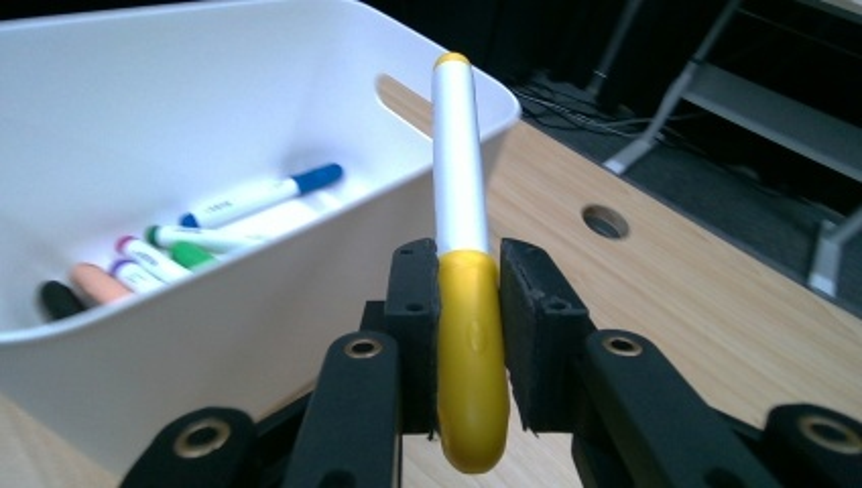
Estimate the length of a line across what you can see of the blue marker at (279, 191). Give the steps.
Physical span ≈ 12.8 cm
Endpoints: (182, 224), (342, 171)
Span in the image = √((342 - 182)² + (224 - 171)²) = 169 px
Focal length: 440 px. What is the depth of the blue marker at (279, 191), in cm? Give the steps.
Distance from the camera = focal length · physical span / span in the image = 440 · 12.8 / 169 = 33.3 cm
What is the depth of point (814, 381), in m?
0.344
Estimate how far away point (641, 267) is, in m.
0.397
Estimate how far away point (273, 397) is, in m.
0.233
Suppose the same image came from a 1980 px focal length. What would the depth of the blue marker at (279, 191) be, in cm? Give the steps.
Distance from the camera = focal length · physical span / span in the image = 1980 · 12.8 / 169 = 150.0 cm
